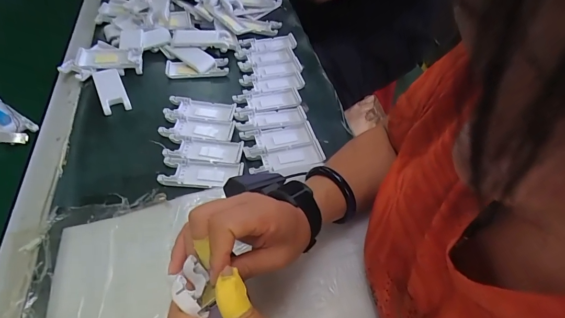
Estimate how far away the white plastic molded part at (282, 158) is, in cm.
46.0
